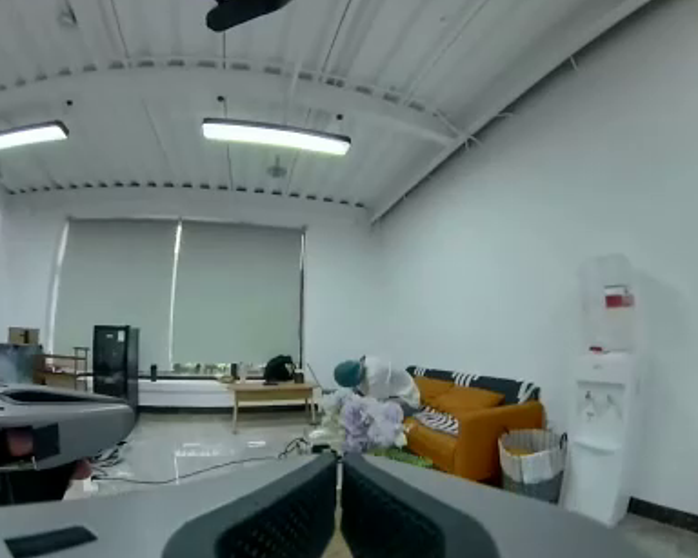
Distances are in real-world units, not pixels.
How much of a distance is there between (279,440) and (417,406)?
1.29 meters

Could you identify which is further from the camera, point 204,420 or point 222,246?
point 222,246

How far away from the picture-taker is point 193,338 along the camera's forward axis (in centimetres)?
309.2

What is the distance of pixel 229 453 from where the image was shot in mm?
1797

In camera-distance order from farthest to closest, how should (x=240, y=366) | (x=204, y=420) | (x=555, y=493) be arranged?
(x=240, y=366) > (x=204, y=420) > (x=555, y=493)

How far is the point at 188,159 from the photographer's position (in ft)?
8.82

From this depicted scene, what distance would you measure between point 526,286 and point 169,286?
372.7cm

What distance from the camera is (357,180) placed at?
129.50 inches

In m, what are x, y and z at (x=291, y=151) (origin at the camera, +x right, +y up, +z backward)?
(-0.580, 1.324, -2.752)

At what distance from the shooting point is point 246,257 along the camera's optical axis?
3515 millimetres

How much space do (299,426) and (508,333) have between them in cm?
220.8

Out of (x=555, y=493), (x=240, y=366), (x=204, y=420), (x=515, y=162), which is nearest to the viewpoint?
(x=555, y=493)

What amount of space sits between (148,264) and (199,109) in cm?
204.6

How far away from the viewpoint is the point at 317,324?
11.502 ft

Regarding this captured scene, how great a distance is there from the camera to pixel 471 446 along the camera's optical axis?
1.21 m

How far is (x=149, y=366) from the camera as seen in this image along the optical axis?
282.5 cm

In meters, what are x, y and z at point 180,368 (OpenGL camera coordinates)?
(-2.097, -1.049, -2.963)

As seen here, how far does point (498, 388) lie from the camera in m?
1.69

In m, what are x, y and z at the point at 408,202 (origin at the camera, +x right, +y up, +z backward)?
(0.702, 0.924, -3.271)

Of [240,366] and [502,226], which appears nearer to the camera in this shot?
[502,226]

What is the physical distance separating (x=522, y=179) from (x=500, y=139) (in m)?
0.45

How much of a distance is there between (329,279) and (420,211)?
1.44 m

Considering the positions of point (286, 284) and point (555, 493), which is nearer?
point (555, 493)
